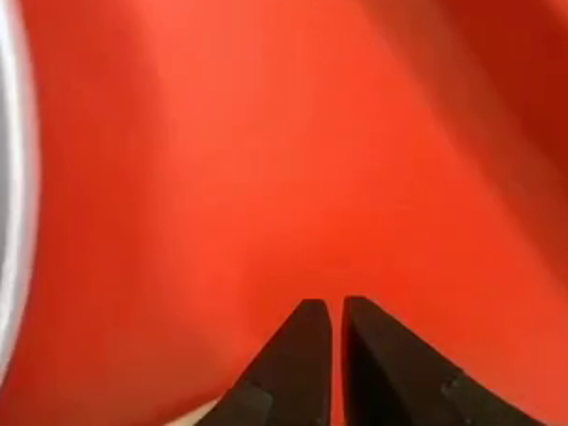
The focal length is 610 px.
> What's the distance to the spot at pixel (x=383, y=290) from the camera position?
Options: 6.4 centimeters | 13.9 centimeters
13.9 centimeters
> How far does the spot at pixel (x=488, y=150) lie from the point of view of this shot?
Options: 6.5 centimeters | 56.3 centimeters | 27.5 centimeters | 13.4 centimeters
13.4 centimeters
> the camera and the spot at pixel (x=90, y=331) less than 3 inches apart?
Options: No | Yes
No
